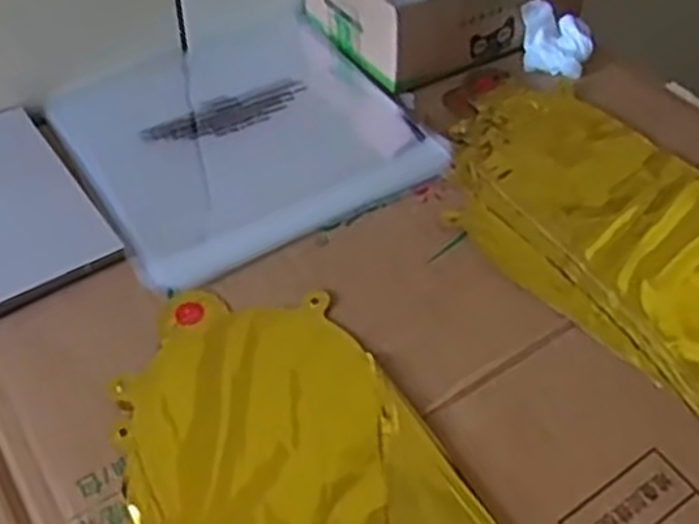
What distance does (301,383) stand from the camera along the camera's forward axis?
457 mm

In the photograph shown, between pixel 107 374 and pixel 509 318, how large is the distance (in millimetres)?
213

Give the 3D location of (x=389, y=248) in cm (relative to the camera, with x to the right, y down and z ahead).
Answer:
(2.4, -0.9, 52.4)

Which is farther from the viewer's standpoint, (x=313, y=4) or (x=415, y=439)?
(x=313, y=4)

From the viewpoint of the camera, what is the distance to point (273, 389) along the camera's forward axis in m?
0.454

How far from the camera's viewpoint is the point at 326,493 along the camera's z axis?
41.6 centimetres

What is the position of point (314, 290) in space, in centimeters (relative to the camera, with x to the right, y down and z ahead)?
(-1.9, 1.5, 49.7)

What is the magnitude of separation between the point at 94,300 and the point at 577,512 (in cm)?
27.1

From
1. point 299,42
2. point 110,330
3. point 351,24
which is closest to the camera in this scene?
point 110,330

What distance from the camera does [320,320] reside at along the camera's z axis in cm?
48.3

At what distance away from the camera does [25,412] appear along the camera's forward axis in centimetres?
44.6

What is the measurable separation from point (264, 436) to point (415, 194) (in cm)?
19.1

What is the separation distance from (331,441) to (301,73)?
361mm

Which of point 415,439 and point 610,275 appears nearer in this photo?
point 415,439

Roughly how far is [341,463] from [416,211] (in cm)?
17.8

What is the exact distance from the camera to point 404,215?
1.780ft

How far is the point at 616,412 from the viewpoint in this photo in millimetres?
451

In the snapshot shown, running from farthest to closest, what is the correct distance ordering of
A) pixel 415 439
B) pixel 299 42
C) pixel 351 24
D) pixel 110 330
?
1. pixel 299 42
2. pixel 351 24
3. pixel 110 330
4. pixel 415 439

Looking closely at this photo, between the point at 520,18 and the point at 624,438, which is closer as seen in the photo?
the point at 624,438

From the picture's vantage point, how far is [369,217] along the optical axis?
0.542 meters

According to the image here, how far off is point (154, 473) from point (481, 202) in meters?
0.255

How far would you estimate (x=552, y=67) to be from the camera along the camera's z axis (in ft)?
2.118

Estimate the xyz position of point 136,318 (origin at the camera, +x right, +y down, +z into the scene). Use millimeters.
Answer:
(-115, 29, 482)
